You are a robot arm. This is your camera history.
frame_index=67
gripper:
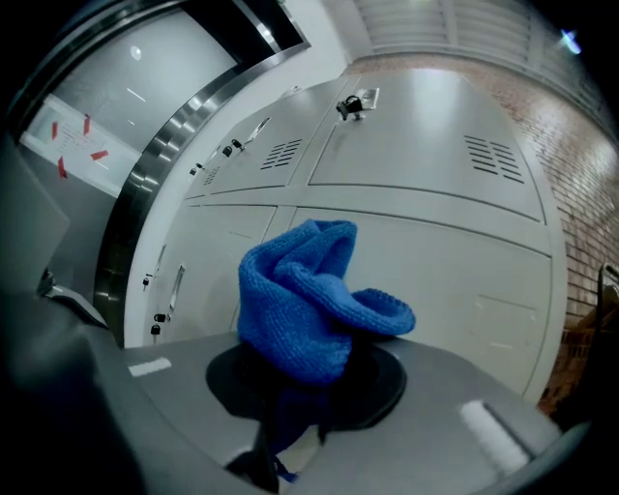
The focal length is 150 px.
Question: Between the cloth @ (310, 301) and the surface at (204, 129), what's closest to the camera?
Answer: The cloth @ (310, 301).

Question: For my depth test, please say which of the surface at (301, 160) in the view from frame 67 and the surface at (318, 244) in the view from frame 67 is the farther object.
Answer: The surface at (301, 160) in the view from frame 67.

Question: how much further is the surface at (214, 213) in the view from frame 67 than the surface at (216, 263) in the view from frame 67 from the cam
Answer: 0.061 m.

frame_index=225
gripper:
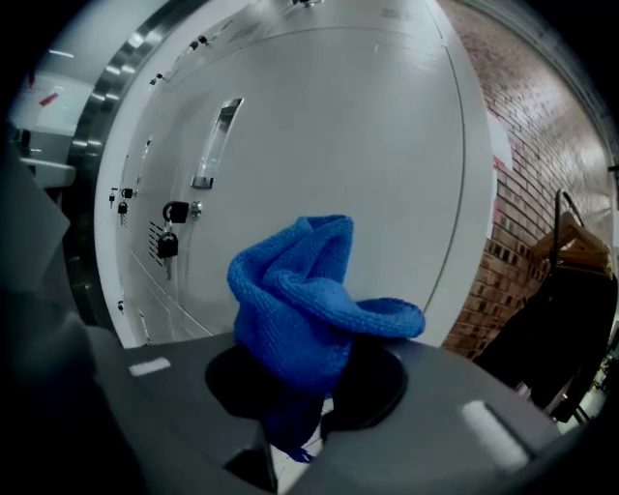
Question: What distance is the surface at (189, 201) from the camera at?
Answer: 0.134 m.

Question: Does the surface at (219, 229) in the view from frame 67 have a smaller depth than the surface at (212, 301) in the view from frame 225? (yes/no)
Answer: No.

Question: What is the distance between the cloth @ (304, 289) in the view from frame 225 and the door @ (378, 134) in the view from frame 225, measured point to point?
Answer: 0.109 m.

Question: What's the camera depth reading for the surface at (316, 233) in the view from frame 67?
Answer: 0.096 m.

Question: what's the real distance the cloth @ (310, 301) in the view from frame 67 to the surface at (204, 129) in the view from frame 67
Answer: 0.882 m.

